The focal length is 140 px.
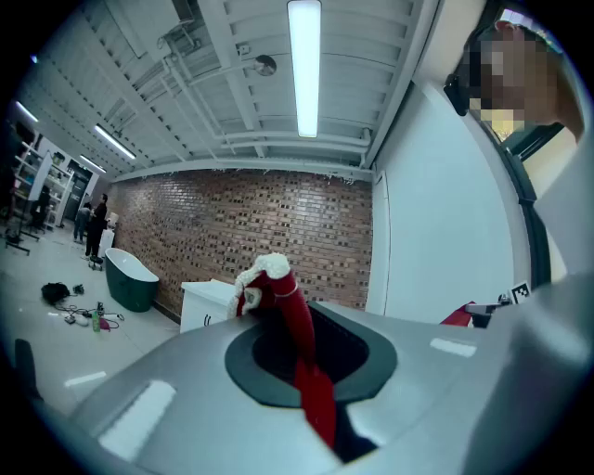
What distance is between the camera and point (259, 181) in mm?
1856

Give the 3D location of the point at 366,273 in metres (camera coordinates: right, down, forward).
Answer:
(0.756, 0.429, 1.502)

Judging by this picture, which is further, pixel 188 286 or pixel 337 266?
pixel 337 266

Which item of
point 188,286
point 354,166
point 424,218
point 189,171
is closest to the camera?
point 424,218

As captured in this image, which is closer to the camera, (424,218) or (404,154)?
(424,218)

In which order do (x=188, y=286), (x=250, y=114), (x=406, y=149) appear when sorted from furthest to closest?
(x=250, y=114) > (x=188, y=286) > (x=406, y=149)

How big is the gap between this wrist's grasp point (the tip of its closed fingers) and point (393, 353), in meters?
0.076

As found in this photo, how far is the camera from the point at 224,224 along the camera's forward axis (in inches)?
67.85

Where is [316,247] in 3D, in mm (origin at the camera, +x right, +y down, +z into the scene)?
(180, 129, 1603)

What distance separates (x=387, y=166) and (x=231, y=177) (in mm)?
2102

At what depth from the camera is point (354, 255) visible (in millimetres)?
1558

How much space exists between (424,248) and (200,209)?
255.4 cm

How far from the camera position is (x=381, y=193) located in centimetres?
145.6

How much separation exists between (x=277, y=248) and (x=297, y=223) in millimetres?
380

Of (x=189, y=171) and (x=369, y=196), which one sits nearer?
(x=369, y=196)

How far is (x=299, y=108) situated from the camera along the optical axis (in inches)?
39.06

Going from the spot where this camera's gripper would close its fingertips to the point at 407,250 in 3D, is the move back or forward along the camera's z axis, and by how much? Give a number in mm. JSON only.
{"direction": "forward", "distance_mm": 790}

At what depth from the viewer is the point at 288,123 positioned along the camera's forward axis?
1.547 meters

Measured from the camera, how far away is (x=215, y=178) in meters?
1.922

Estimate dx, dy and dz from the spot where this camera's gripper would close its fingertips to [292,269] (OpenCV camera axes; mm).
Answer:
(-94, 325, 1442)

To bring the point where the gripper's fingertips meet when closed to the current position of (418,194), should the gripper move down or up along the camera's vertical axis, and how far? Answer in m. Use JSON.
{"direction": "up", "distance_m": 0.362}

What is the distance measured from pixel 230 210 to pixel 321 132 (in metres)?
1.620

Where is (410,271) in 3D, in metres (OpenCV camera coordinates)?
(0.776, 0.250, 0.825)

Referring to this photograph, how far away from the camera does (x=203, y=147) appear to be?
200.8cm

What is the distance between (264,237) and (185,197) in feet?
5.314

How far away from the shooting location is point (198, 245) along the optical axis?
1.670 metres

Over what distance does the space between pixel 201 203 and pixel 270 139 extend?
135.4 cm
